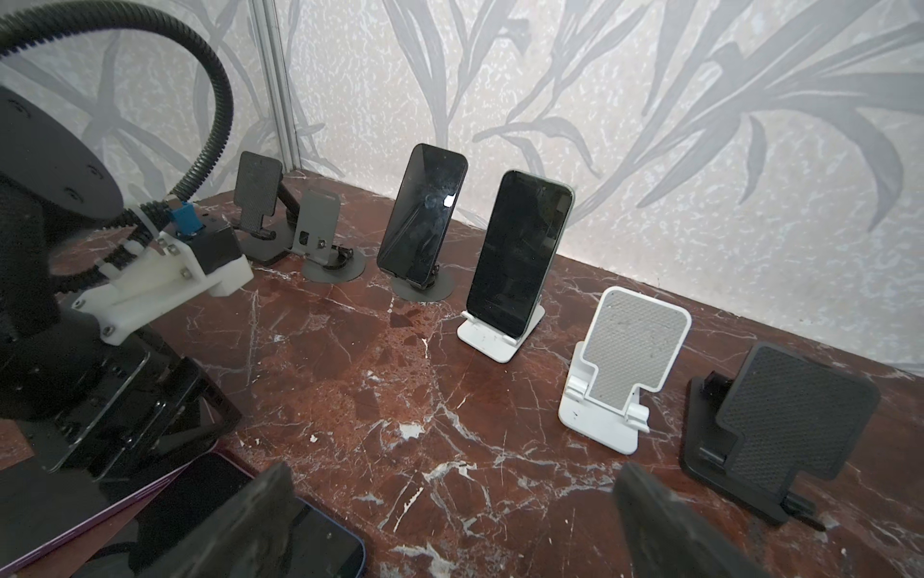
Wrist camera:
The side-to-side move that centers the gripper on the grey round stand seen at (441, 290) is two centimetres left.
The white stand seen at (495, 344) sits twenty-six centimetres from the gripper's fingertips.
Looking through the wrist camera, the vertical separation between the gripper's forward line and the dark phone seen at (534, 201) is two centimetres up.
